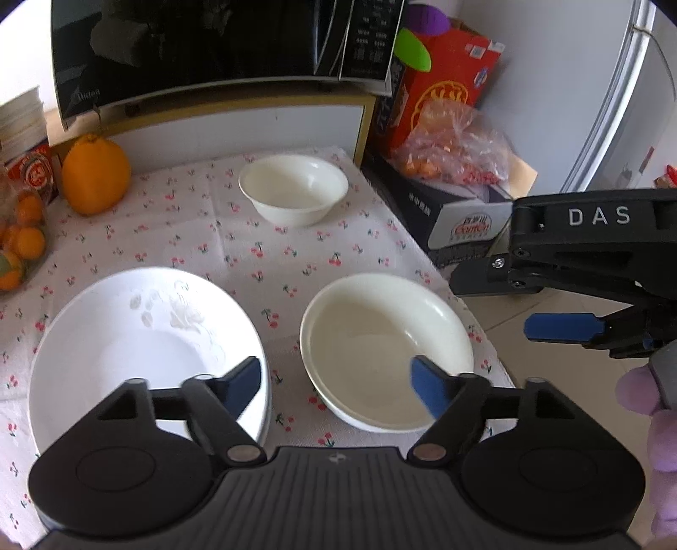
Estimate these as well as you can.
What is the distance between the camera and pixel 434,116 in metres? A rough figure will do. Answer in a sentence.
The depth is 0.54 m.
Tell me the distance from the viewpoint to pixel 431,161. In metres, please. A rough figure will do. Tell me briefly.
About 0.55 m.
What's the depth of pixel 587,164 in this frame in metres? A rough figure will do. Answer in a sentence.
Its depth is about 0.44 m.
